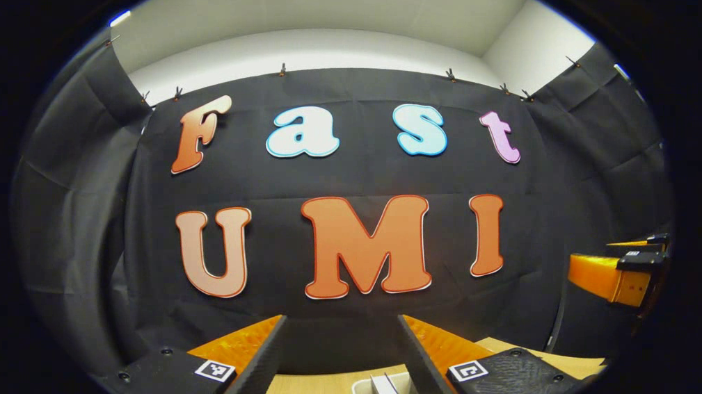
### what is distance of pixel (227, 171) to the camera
around 0.636m

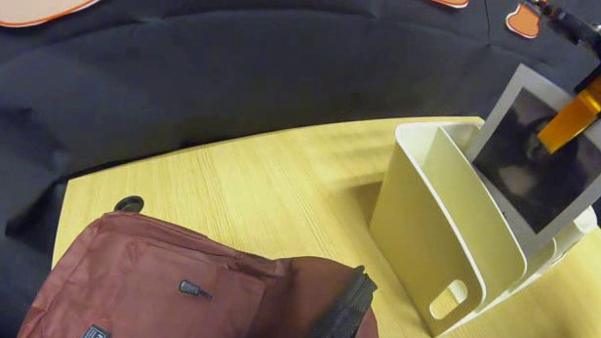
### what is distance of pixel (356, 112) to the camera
around 0.700m

